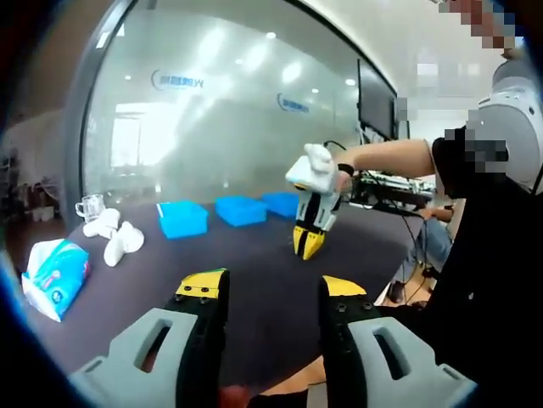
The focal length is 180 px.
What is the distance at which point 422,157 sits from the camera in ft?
0.852

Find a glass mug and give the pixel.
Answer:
(89, 206)

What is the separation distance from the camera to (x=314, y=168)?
0.904ft

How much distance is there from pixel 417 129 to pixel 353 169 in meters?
3.516

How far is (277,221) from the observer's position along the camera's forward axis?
0.559 meters

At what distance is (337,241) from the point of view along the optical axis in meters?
0.415

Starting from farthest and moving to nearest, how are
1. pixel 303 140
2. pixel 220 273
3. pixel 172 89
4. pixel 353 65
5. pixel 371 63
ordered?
pixel 371 63
pixel 353 65
pixel 303 140
pixel 172 89
pixel 220 273

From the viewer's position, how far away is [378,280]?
0.798 ft

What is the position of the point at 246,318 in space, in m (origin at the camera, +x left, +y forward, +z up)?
(0.035, 0.176, -0.141)

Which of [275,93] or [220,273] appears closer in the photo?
[220,273]

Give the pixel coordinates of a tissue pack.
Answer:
[56,272]

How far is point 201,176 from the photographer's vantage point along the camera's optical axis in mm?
719

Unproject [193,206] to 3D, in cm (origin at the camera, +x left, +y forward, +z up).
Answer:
(24.7, 49.8, -2.7)

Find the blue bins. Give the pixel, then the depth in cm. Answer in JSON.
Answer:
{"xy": [182, 218], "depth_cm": 37.2}

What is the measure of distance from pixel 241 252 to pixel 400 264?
0.328 meters

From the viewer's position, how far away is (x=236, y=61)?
0.678 m

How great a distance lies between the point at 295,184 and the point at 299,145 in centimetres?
78.7

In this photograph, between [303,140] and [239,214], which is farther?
[303,140]

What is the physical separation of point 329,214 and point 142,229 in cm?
46.5

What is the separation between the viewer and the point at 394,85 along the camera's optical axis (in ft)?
6.076
